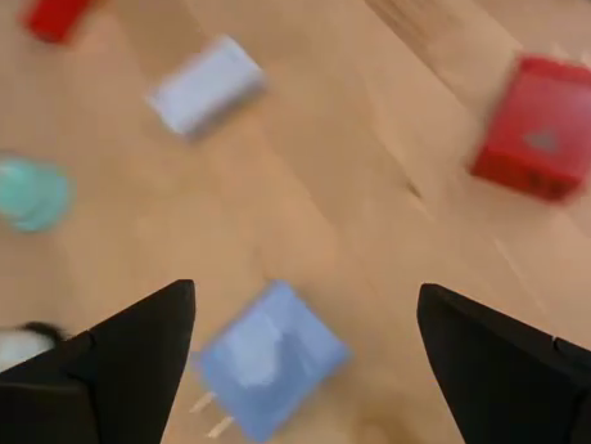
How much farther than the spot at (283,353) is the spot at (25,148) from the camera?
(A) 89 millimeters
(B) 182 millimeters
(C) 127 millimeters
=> A
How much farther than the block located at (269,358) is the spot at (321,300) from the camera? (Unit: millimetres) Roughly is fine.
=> 29 millimeters
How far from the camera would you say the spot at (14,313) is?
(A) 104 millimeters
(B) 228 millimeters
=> B
